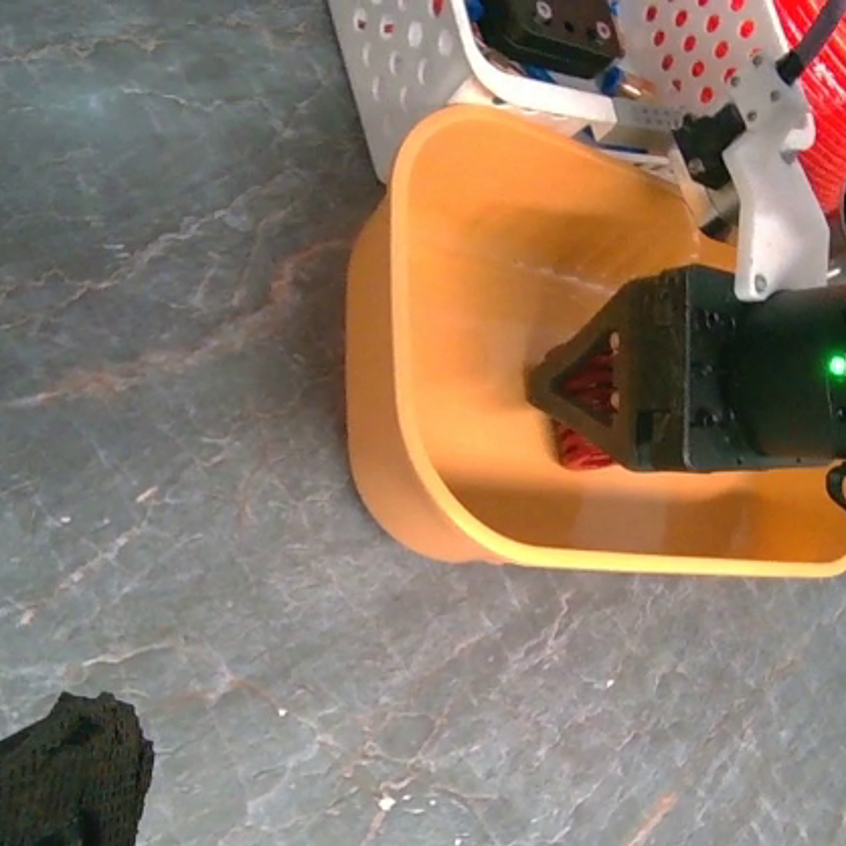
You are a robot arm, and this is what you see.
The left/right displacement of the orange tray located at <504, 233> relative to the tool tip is 0.5 in left.
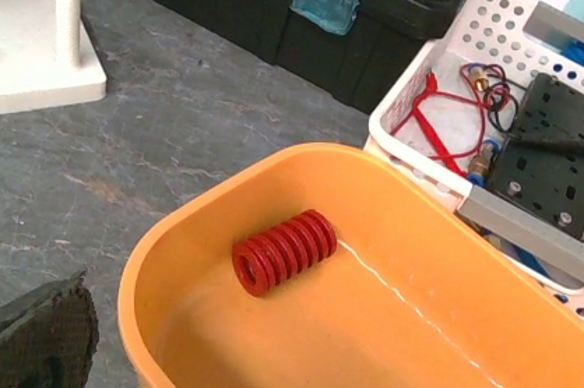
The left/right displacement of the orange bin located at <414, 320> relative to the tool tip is 1.7 in right.
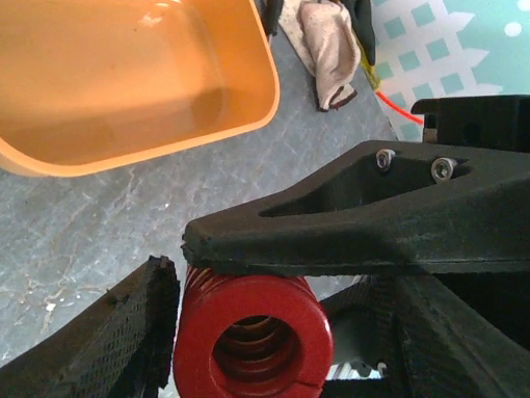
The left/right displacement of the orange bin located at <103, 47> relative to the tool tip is 5.8 in left.
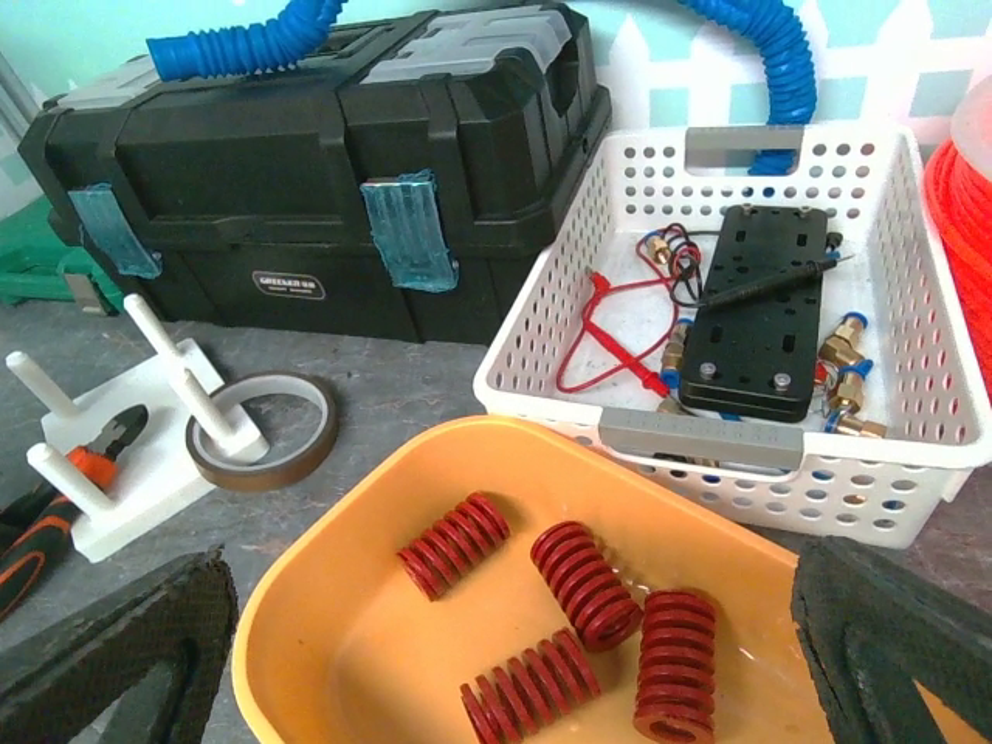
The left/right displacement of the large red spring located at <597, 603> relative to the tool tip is 1.6 in right.
